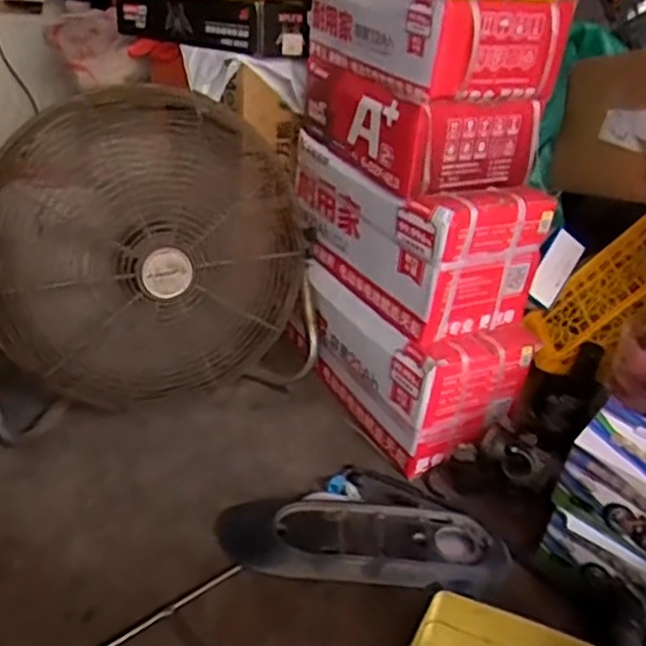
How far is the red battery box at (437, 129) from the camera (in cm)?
101.2
